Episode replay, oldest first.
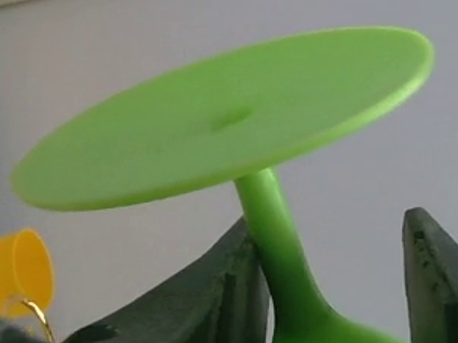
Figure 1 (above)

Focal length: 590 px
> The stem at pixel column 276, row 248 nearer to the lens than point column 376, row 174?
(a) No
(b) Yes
b
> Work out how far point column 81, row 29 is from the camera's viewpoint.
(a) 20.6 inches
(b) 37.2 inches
b
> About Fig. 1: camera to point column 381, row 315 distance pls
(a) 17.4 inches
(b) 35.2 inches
b
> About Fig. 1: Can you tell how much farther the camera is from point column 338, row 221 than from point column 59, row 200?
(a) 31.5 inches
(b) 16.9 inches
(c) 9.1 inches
a
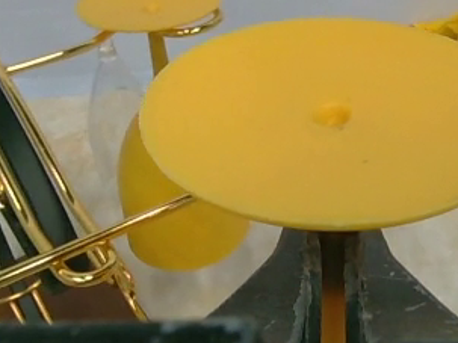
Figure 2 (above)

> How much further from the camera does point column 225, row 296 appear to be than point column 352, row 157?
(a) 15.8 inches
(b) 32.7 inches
a
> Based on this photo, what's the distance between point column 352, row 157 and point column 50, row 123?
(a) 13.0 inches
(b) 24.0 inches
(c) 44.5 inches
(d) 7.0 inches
b
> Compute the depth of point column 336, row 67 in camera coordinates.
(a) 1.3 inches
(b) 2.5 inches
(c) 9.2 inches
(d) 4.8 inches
d
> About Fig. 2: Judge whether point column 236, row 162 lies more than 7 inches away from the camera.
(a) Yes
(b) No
b
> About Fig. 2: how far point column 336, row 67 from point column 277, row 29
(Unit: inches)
0.9 inches.
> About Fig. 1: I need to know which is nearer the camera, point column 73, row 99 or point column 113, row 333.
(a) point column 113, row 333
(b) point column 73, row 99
a
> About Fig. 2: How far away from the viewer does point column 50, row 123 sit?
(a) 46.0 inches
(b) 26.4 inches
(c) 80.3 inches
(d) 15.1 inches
b
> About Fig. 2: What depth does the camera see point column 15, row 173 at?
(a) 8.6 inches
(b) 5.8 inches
a
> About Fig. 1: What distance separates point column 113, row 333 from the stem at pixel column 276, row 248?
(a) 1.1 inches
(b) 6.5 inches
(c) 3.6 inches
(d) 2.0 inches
d
